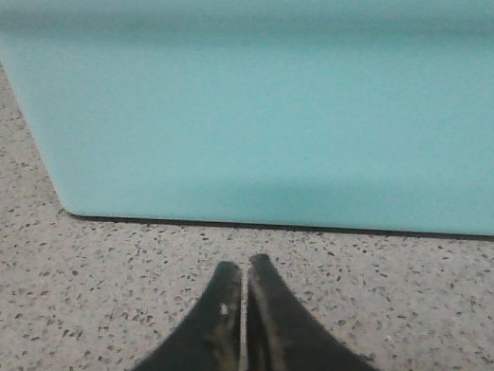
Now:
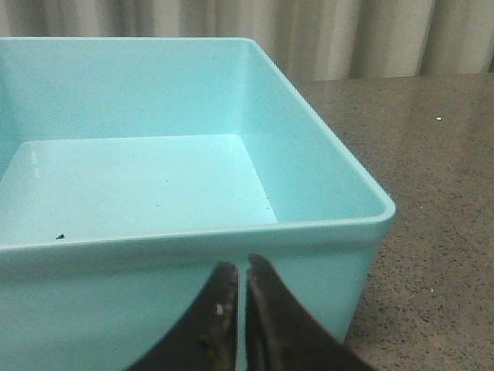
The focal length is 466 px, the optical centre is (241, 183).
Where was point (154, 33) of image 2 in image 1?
out of view
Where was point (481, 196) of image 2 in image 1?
out of view
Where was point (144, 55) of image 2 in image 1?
out of view
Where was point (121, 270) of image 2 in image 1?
[341, 34]
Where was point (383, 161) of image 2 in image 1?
out of view
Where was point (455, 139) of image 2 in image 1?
out of view
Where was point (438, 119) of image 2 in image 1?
out of view
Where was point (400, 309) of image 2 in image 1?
out of view
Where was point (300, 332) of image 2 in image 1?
on the gripper
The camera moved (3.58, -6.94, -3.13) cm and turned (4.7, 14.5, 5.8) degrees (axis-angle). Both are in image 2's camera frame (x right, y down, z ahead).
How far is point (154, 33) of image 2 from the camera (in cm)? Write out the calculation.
In image 1: out of view, so can't triangulate
Depth by eye: about 64.0 cm
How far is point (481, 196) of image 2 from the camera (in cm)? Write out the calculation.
In image 1: out of view, so can't triangulate
Depth by eye: about 42.6 cm
